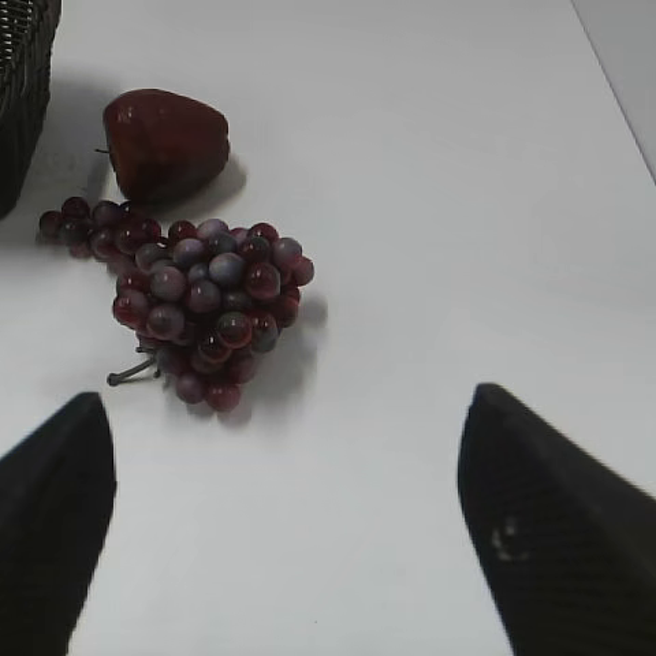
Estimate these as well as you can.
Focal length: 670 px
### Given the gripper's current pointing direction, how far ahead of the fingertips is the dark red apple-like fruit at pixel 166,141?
Looks like 34.0 centimeters.

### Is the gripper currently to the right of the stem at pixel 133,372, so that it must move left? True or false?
True.

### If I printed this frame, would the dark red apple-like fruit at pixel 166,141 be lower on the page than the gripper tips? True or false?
False.

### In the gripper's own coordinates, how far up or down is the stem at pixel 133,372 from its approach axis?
Move 12.3 centimeters down.

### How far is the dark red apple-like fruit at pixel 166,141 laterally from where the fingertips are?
Estimate: 7.5 centimeters to the left.

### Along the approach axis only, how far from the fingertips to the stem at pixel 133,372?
23.8 centimeters more.

